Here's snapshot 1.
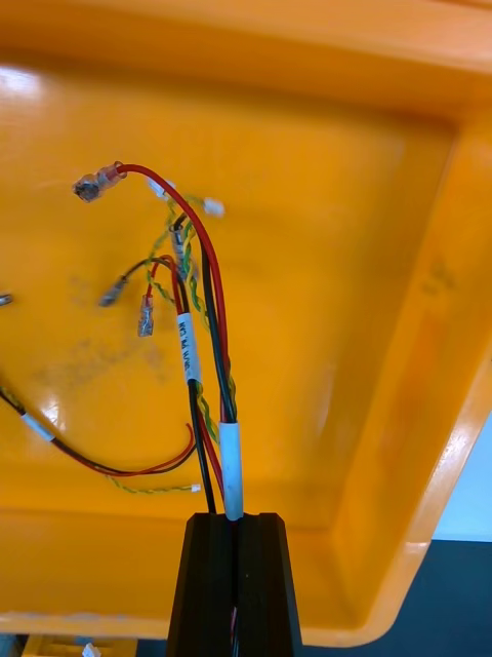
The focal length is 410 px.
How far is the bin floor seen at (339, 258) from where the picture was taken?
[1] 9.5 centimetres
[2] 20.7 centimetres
[2] 20.7 centimetres
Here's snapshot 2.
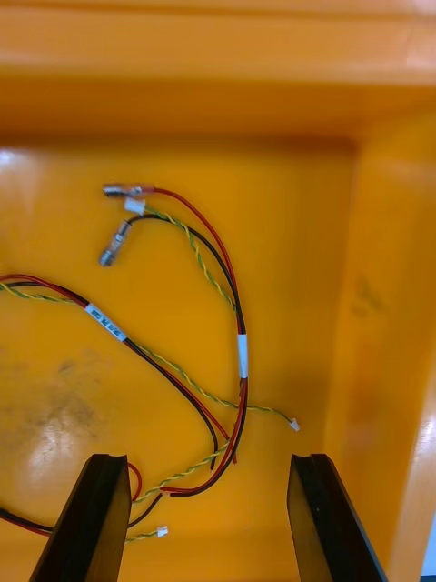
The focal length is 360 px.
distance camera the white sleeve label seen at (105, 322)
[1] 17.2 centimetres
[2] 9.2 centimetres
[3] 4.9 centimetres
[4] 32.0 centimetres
[1] 17.2 centimetres
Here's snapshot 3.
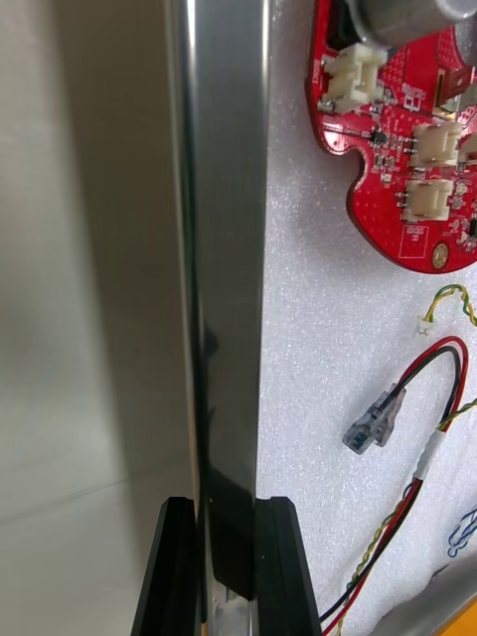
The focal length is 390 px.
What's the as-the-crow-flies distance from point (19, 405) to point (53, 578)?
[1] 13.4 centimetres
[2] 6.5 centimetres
[2] 6.5 centimetres
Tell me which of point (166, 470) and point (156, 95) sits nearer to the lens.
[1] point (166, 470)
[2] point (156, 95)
[2] point (156, 95)
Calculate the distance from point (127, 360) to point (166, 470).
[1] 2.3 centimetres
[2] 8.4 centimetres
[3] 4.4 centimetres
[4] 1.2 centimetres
[3] 4.4 centimetres
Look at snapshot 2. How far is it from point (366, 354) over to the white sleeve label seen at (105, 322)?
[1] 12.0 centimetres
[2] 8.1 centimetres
[1] 12.0 centimetres
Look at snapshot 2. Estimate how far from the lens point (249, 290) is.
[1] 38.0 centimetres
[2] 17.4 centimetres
[2] 17.4 centimetres
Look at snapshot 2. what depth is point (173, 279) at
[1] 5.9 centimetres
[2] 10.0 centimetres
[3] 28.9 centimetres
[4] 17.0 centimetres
[4] 17.0 centimetres
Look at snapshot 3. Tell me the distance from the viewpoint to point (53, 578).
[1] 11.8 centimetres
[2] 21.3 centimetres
[1] 11.8 centimetres
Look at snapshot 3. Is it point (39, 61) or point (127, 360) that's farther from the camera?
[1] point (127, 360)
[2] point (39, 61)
[1] point (127, 360)
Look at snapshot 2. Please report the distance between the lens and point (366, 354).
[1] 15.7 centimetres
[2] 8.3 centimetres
[1] 15.7 centimetres
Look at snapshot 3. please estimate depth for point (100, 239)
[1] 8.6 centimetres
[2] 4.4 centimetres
[1] 8.6 centimetres
